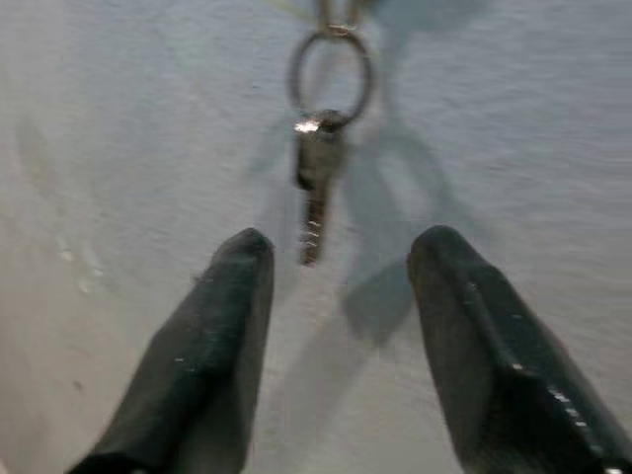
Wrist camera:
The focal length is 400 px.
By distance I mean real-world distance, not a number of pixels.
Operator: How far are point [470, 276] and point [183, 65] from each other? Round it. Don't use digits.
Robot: Thirteen centimetres.
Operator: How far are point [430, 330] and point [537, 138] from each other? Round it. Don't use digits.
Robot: Five centimetres.
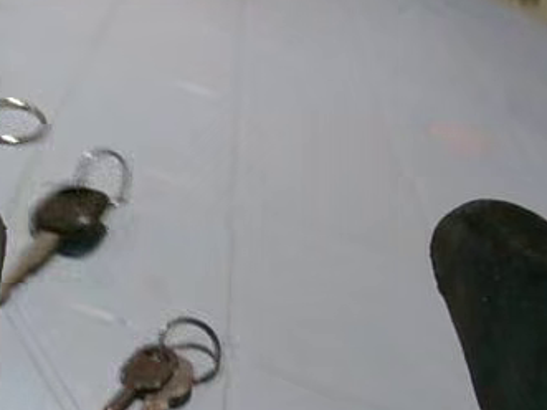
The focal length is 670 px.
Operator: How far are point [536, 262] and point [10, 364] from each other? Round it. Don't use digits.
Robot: Twenty-one centimetres.
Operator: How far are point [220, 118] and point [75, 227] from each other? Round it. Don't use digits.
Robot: Seventeen centimetres.
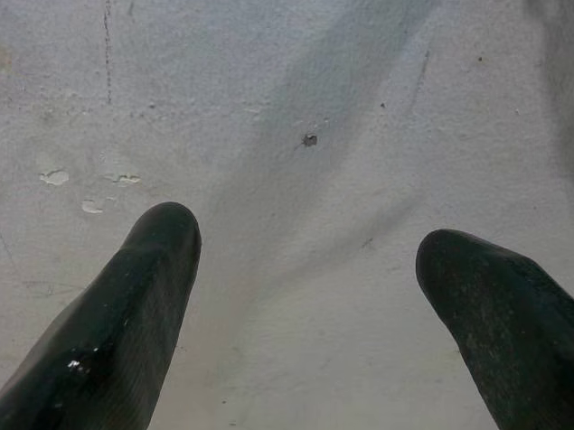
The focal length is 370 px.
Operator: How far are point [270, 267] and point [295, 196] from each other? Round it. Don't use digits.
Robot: Six centimetres.
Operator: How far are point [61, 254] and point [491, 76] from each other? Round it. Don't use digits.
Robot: Twenty-eight centimetres.
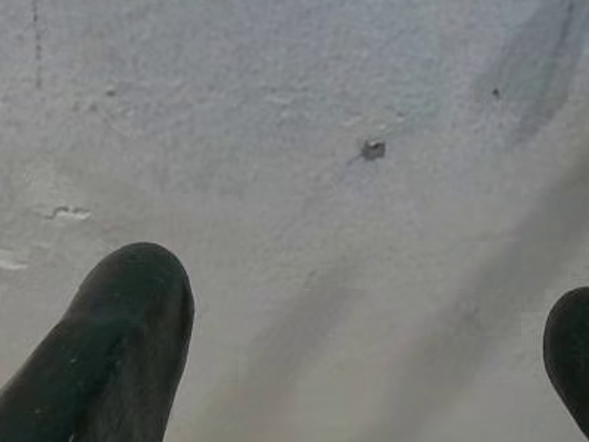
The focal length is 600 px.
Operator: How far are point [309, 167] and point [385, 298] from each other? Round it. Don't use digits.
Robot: Six centimetres.
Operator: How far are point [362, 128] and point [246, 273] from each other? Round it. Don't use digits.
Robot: Seven centimetres.
